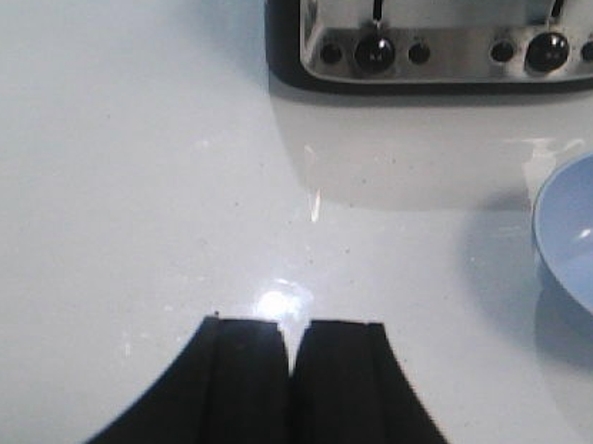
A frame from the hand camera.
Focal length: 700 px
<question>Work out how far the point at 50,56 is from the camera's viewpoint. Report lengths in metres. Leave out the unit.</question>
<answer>0.558</answer>
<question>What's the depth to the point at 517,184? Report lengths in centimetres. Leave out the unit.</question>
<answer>46.2</answer>
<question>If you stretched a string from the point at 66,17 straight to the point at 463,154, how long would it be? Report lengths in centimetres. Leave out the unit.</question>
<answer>35.0</answer>
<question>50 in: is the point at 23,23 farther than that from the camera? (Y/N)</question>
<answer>N</answer>
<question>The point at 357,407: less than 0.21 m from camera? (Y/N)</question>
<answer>Y</answer>
